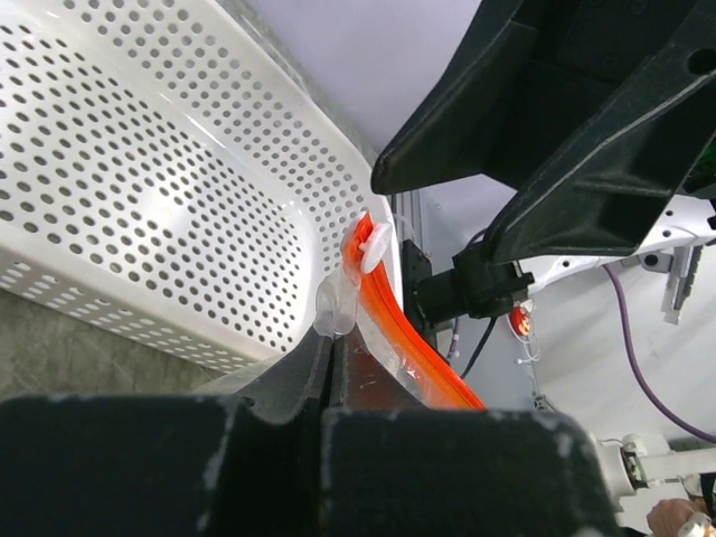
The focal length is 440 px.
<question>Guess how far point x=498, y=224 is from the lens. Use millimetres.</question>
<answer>Somewhere near 118 mm.</answer>
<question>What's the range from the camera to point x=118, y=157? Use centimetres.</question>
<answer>The camera is 29.4 cm from point x=118, y=157.</answer>
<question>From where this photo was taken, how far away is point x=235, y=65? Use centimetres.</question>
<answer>Around 33.7 cm.</answer>
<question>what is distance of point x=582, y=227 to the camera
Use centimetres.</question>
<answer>14.8 cm from the camera.</answer>
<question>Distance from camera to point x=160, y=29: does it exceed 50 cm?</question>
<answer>No</answer>
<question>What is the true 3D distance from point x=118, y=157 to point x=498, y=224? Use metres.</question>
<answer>Around 0.274 m, point to point.</answer>
